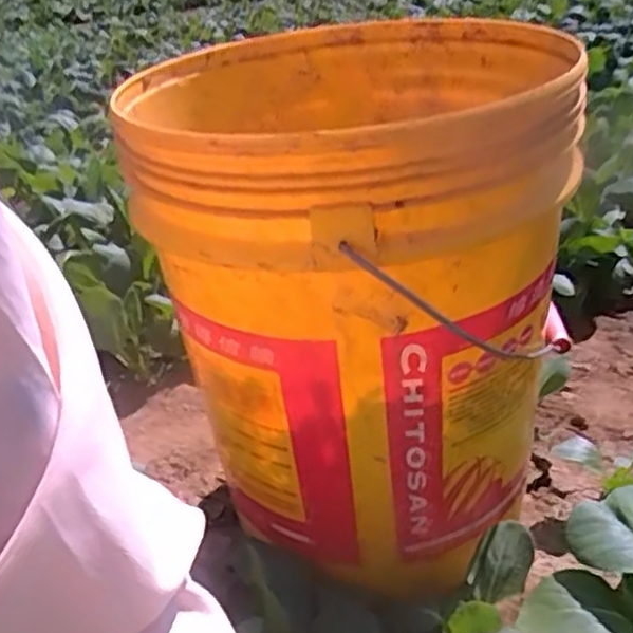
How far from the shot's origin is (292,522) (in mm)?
534

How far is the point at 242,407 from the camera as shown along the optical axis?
495 millimetres

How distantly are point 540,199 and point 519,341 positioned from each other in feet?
0.34

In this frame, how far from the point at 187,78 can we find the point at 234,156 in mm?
213

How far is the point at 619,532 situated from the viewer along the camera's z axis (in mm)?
455

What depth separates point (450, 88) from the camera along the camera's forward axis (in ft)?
1.94

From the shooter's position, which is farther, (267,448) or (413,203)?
(267,448)

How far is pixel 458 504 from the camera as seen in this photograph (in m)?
0.52

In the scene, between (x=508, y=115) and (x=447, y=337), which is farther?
(x=447, y=337)

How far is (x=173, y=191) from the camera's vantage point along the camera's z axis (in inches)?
16.20

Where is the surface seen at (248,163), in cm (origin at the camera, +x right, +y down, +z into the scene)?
(-3.3, -7.5, 37.2)

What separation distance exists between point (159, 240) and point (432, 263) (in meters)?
0.16

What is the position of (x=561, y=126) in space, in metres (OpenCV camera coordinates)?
(0.140, -0.108, 0.432)

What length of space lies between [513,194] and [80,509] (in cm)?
27.5

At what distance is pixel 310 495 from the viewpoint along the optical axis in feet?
1.66

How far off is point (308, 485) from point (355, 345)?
123 millimetres

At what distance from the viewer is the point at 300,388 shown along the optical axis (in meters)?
0.46

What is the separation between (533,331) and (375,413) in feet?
0.40

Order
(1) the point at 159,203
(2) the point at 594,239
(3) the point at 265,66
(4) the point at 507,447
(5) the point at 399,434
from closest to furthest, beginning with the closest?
1. (1) the point at 159,203
2. (5) the point at 399,434
3. (4) the point at 507,447
4. (3) the point at 265,66
5. (2) the point at 594,239

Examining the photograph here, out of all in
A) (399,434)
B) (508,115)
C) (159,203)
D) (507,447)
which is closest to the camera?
(508,115)

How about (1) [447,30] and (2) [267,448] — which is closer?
(2) [267,448]

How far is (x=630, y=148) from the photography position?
1194 millimetres

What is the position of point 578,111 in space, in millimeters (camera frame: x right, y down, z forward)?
(152, -119, 441)
